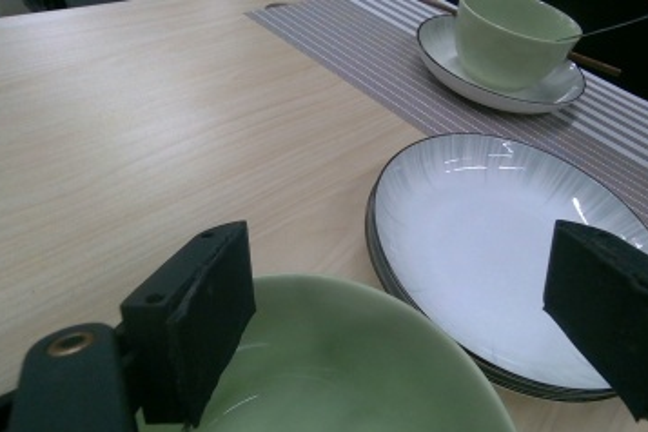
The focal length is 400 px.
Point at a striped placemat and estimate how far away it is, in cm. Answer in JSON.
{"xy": [632, 142], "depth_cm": 39.7}
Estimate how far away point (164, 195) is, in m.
0.247
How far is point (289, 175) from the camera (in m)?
0.278
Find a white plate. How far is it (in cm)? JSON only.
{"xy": [558, 91], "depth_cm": 40.3}
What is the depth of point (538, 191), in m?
0.282
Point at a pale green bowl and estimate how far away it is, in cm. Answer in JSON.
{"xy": [518, 35], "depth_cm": 33.5}
